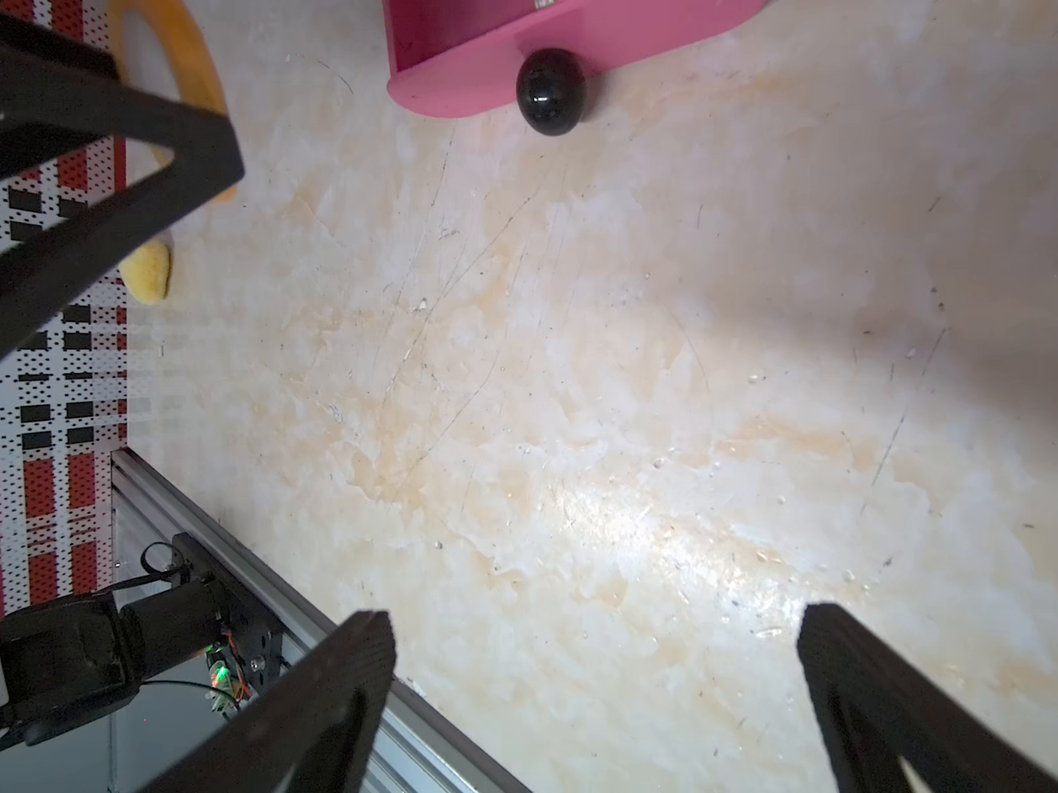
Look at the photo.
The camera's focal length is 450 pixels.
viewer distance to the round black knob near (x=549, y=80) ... 19 cm
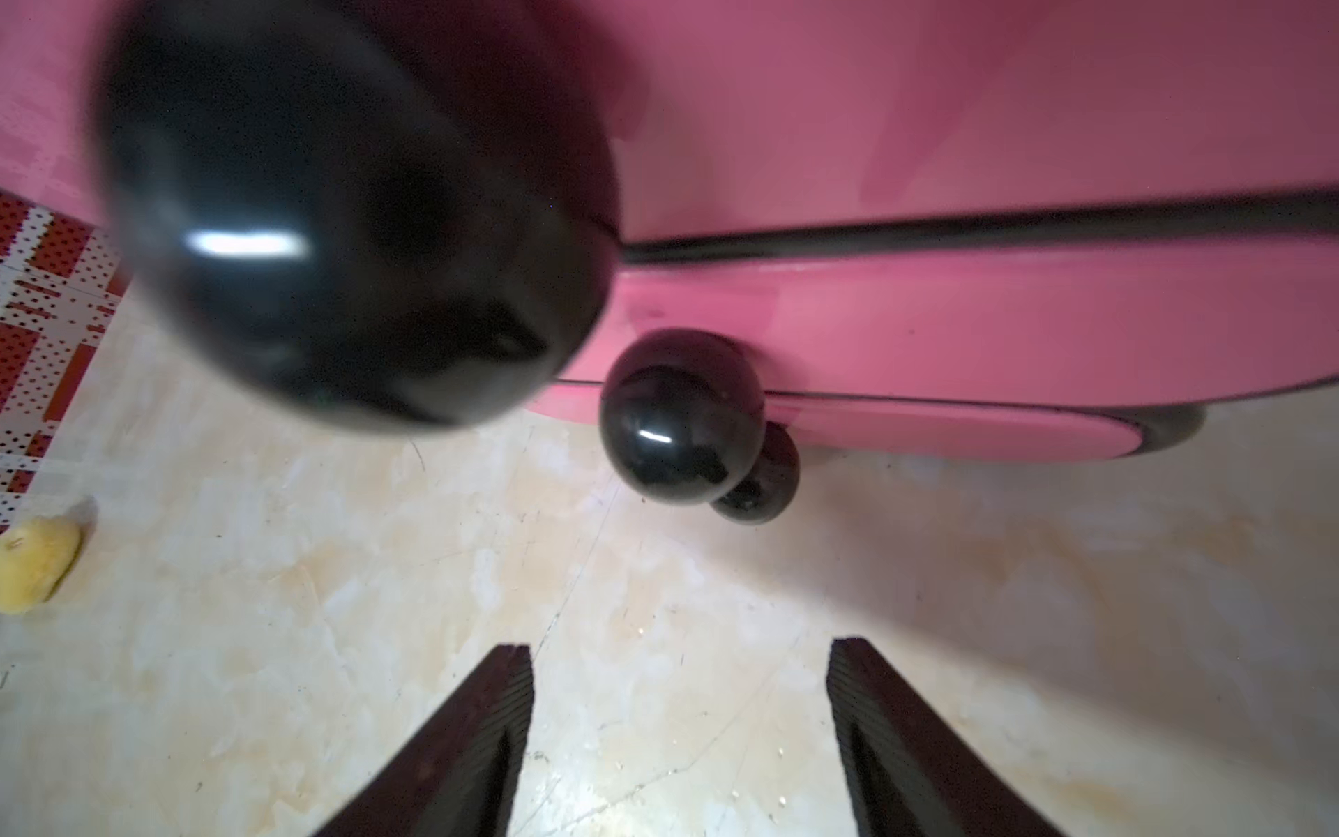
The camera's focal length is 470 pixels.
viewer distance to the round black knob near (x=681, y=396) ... 8 cm
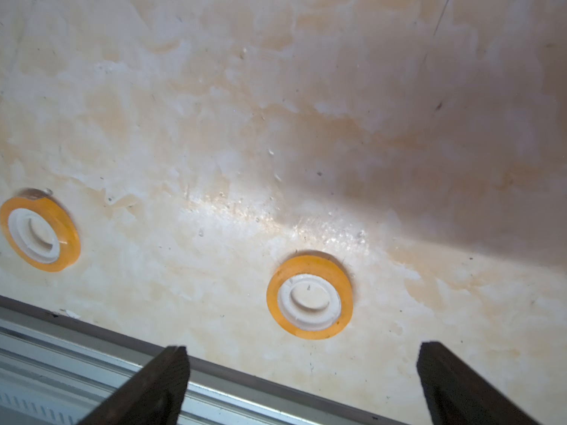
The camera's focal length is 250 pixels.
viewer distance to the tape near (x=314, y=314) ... 17 cm
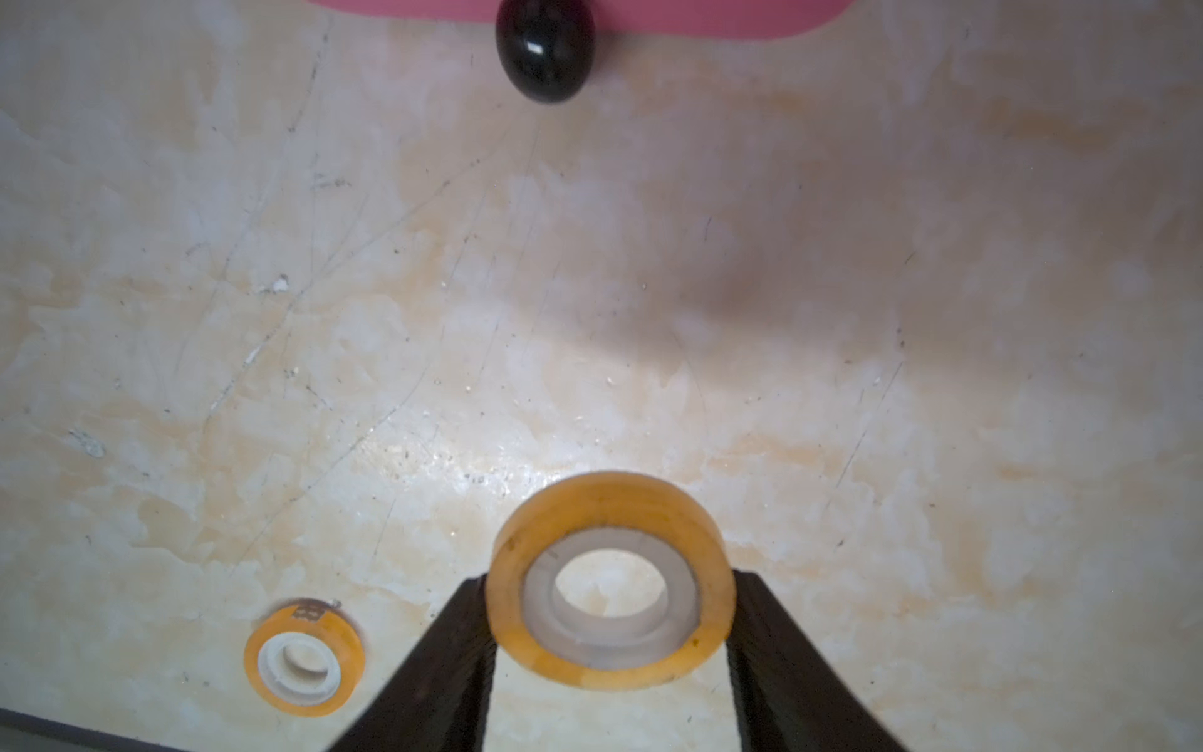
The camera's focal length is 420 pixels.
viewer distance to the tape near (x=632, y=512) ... 8 cm
